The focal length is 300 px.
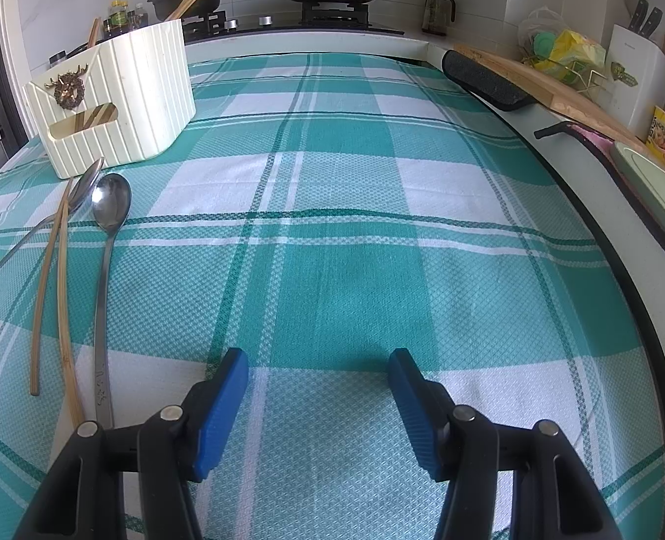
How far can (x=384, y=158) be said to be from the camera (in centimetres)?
22.9

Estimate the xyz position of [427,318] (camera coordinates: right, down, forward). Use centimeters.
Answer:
(4.5, 2.3, 13.8)

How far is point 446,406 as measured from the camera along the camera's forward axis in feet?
0.254

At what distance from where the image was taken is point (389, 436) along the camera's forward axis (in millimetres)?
103

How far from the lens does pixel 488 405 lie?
0.109 m

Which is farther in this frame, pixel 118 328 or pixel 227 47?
pixel 227 47

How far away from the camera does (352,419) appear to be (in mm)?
107

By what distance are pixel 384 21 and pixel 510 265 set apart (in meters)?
1.157

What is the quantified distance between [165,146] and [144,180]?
4.9 cm

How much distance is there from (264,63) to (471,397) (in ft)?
1.954

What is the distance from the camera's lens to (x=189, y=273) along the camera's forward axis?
0.149 metres

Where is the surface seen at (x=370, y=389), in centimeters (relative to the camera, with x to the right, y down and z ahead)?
(1.6, 4.8, 11.5)

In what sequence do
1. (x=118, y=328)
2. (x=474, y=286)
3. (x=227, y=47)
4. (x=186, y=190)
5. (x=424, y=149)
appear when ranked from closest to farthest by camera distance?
(x=118, y=328), (x=474, y=286), (x=186, y=190), (x=424, y=149), (x=227, y=47)

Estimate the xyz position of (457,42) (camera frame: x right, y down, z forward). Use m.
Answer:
(0.381, -0.674, 0.653)

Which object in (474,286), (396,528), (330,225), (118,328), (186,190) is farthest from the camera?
(186,190)

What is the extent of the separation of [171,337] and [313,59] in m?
0.555

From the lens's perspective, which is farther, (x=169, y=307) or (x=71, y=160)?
(x=71, y=160)

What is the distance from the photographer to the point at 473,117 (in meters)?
0.324

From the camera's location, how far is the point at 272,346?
0.413 feet

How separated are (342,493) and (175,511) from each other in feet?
0.227

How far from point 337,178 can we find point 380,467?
179 mm

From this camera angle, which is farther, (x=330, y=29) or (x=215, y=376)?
(x=330, y=29)

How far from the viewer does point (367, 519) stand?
0.081m
